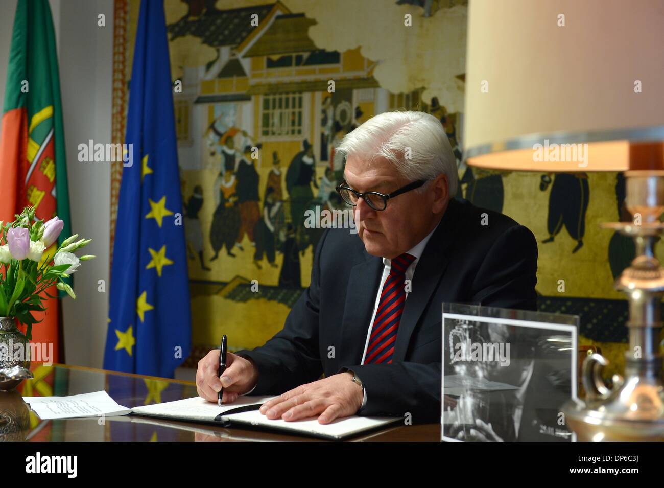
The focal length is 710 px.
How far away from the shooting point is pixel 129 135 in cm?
468

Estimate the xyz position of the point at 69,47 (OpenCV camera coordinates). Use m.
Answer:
(-1.85, -1.39, 5.00)

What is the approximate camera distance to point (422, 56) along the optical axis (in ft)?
13.7

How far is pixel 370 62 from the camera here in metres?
4.33

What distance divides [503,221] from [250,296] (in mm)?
2608

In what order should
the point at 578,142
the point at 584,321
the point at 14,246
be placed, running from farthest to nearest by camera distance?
the point at 584,321 → the point at 14,246 → the point at 578,142

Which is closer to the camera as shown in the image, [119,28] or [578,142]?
[578,142]

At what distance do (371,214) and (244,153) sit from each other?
97.3 inches

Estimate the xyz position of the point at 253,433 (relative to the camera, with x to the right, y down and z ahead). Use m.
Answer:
(-0.18, 0.43, 1.63)

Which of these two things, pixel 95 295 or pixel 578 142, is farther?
pixel 95 295

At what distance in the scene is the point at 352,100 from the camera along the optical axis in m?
4.38

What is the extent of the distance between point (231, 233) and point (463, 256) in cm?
269

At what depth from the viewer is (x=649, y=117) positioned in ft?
2.71

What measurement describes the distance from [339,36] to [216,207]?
140 centimetres

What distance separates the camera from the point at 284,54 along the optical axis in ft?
15.1

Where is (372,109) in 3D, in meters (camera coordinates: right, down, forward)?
(0.24, -0.82, 4.31)

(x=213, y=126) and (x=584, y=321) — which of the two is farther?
(x=213, y=126)

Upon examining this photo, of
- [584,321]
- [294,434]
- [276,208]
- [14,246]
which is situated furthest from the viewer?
[276,208]

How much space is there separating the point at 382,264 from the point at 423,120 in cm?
53

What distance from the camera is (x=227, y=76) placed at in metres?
4.82

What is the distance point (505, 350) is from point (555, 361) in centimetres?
11

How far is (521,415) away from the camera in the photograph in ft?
4.21

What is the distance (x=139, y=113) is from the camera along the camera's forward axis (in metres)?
4.64
